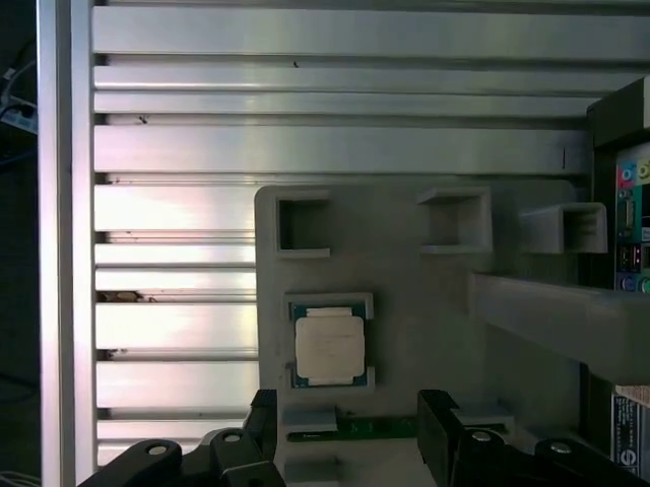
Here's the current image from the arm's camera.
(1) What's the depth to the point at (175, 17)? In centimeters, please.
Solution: 26.6 cm.
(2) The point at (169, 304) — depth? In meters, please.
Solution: 0.269 m.
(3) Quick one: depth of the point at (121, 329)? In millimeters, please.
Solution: 268 mm.
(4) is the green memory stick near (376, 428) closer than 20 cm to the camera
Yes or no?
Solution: No.
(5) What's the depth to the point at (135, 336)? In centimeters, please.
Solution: 26.8 cm.
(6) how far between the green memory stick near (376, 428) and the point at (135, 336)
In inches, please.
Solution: 6.7 in.
